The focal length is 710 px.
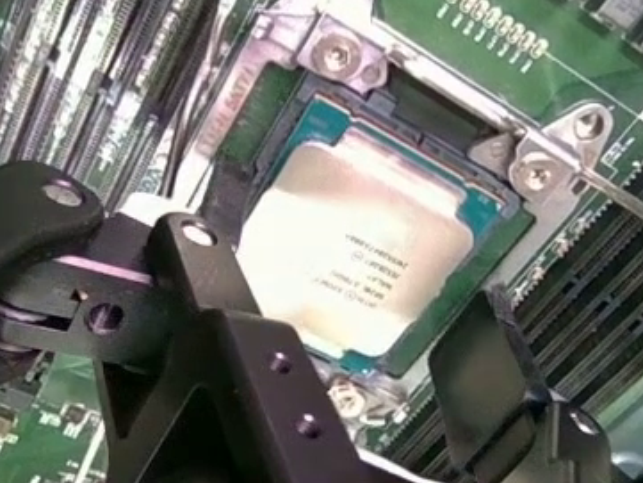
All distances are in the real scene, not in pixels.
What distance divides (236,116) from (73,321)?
2.17 inches

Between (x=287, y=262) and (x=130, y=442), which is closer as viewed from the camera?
(x=130, y=442)

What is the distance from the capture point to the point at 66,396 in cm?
17.6

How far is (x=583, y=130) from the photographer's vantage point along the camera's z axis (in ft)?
0.470

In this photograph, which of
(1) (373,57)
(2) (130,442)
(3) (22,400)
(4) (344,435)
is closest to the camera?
(4) (344,435)

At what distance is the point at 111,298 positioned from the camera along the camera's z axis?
4.05 inches

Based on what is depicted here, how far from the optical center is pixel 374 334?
15.8 cm

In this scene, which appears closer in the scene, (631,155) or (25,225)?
(25,225)

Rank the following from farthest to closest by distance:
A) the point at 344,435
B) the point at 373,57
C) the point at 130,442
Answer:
the point at 373,57
the point at 130,442
the point at 344,435

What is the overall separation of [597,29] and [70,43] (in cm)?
9.7

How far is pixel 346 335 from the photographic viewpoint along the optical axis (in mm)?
158

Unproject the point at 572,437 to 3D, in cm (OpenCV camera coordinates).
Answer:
(3.9, 3.1, 10.8)

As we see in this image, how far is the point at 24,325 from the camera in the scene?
0.325ft

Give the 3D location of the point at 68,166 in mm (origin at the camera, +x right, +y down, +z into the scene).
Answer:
(-51, -15, 142)

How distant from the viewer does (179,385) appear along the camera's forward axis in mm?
91

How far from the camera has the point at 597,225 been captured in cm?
15.4

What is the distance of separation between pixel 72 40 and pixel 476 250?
9.1 centimetres

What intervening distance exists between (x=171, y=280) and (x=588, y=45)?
89mm

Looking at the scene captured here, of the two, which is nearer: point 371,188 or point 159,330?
point 159,330

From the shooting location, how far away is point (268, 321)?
90mm

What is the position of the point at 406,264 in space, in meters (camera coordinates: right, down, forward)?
(0.018, 0.005, 0.149)
